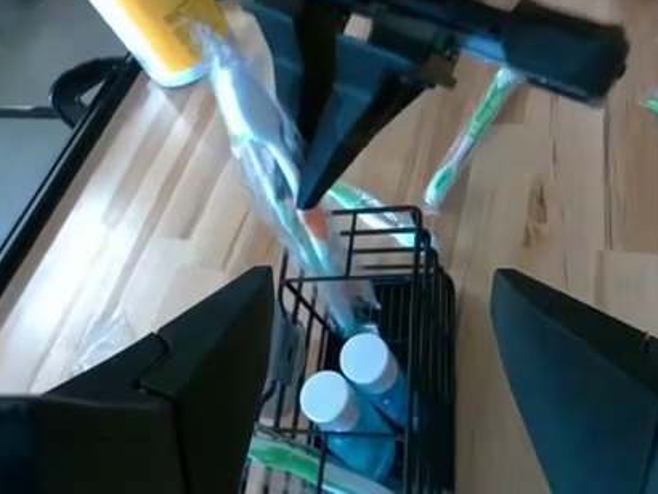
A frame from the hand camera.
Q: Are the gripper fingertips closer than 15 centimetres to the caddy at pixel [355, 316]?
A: No.
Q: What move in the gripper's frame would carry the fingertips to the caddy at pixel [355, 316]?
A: Right 0.1 centimetres; down 10.2 centimetres; forward 16.0 centimetres.
